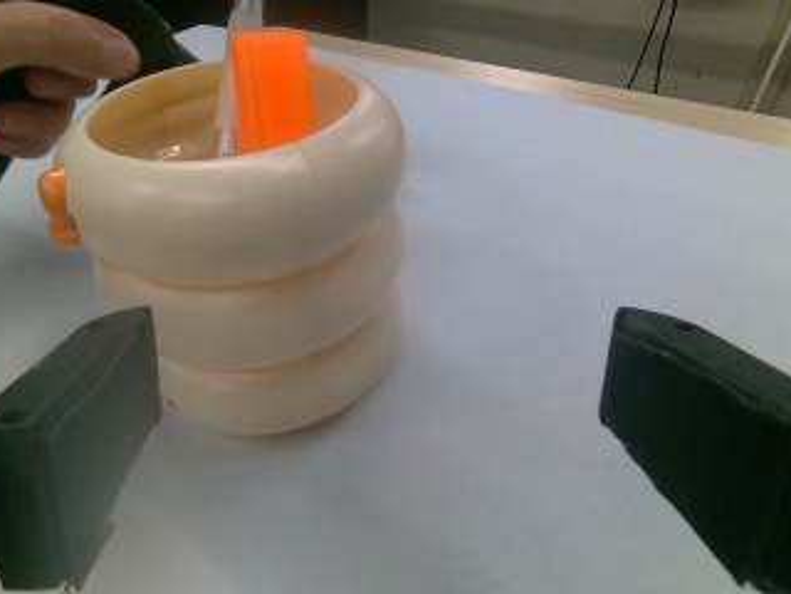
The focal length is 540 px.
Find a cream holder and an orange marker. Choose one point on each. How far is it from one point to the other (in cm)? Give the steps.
Cream holder: pixel (248, 241), depth: about 12.7 cm
Orange marker: pixel (270, 55), depth: about 16.0 cm
Difference across the image: about 5.9 cm
Depth difference = 16.0 - 12.7 = 3.3 cm
Distance = sqrt(difference across the image^2 + depth difference^2) = sqrt(5.9^2 + 3.3^2) = 6.8 cm
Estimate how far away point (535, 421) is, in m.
0.180
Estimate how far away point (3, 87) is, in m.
0.216
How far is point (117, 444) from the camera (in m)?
0.078
